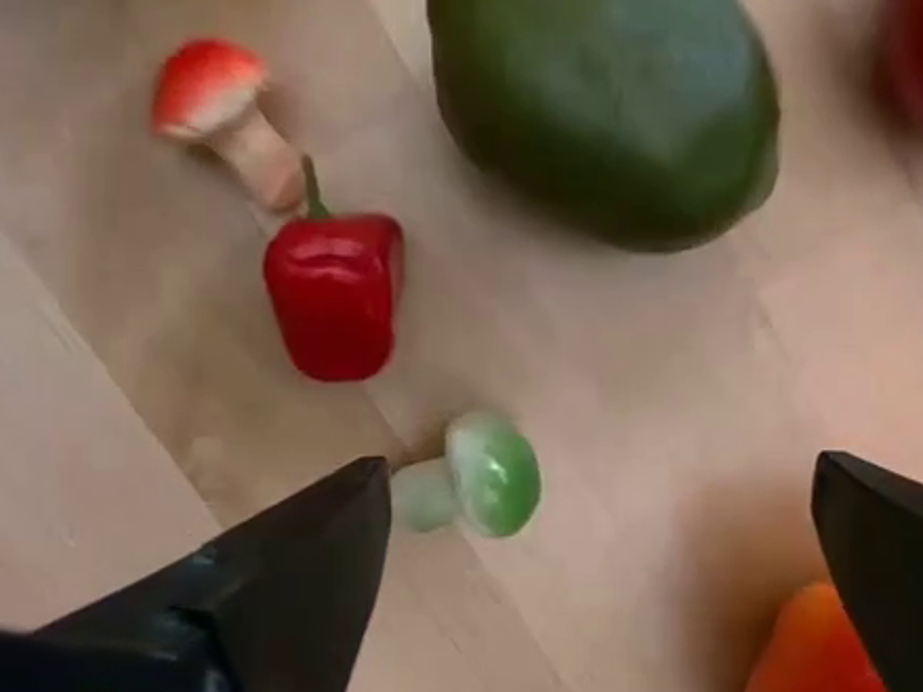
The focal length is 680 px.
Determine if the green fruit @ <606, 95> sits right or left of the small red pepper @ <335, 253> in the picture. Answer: right
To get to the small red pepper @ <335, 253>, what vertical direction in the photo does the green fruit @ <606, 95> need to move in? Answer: down
